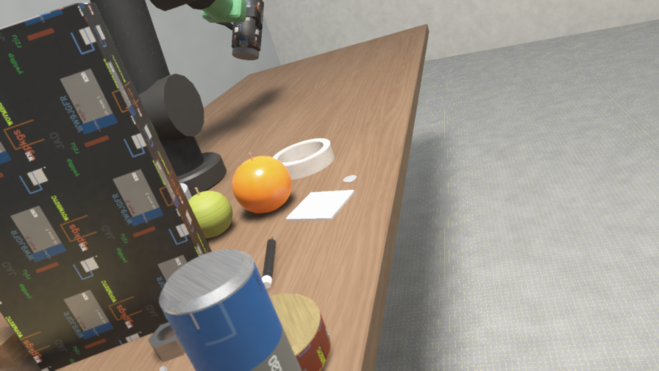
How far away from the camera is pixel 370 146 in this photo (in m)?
0.76

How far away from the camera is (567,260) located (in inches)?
52.14

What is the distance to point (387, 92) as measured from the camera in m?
1.02

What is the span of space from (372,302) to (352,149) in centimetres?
38.5

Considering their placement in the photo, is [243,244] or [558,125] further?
[558,125]

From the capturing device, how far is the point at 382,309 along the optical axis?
0.44 metres

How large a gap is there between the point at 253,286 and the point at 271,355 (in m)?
0.04

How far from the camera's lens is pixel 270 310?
26.8 cm

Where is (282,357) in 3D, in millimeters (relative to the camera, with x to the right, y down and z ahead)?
(-26, 95, 272)

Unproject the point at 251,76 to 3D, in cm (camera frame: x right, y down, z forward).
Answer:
(-28.7, -40.3, 182.2)

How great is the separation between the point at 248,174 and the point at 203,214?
73mm

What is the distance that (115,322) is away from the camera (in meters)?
0.46

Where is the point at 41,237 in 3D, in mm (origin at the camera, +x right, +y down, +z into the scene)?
(-247, 45, 423)

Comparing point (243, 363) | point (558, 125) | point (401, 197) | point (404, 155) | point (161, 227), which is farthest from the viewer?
point (558, 125)

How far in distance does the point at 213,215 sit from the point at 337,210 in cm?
15.2

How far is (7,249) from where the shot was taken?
0.42m

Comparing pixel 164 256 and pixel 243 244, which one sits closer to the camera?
pixel 164 256

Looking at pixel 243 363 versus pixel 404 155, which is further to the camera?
pixel 404 155

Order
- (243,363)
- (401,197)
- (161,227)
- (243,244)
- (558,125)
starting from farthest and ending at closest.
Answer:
1. (558,125)
2. (401,197)
3. (243,244)
4. (161,227)
5. (243,363)

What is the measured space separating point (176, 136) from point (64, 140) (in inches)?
14.80

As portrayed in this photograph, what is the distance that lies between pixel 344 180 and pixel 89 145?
1.110 feet

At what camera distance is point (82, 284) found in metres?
0.45

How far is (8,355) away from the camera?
1.607 feet
